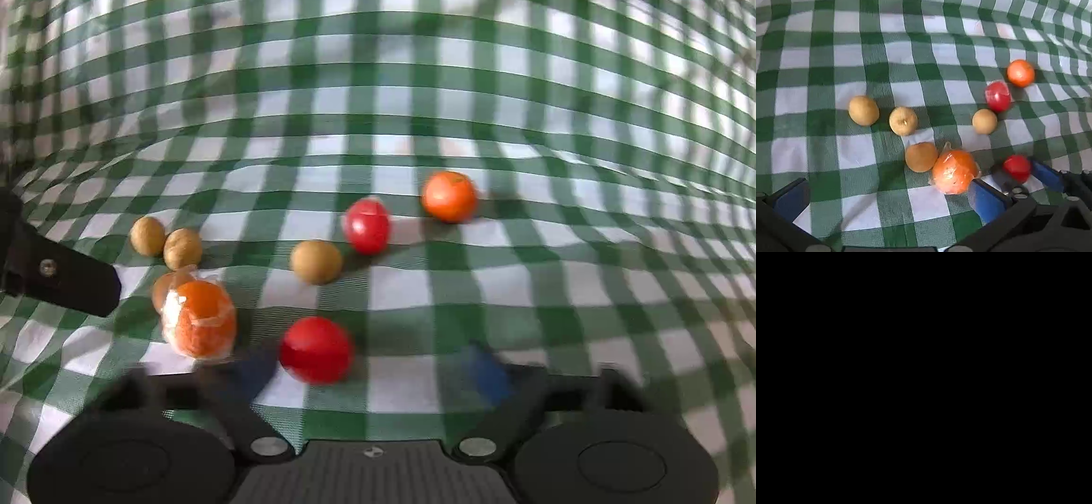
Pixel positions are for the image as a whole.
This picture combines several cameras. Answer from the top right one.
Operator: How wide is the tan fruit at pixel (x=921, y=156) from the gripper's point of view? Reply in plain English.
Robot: The tan fruit at pixel (x=921, y=156): about 2.9 centimetres.
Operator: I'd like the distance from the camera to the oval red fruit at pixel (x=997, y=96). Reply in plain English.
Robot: It's 23.9 centimetres away.
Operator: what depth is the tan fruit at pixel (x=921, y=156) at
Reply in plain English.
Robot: The tan fruit at pixel (x=921, y=156) sits about 19.5 centimetres away.
